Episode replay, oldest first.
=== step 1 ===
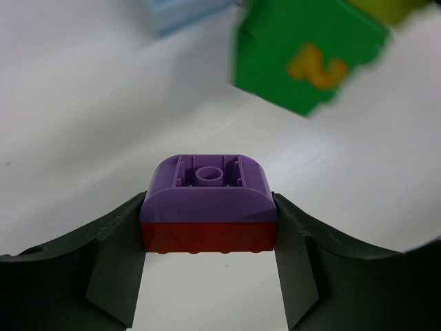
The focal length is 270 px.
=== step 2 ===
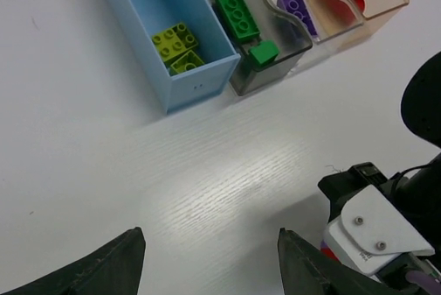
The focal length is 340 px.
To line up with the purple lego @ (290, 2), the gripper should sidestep right.
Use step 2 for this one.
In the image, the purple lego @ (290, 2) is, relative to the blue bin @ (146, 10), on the right.
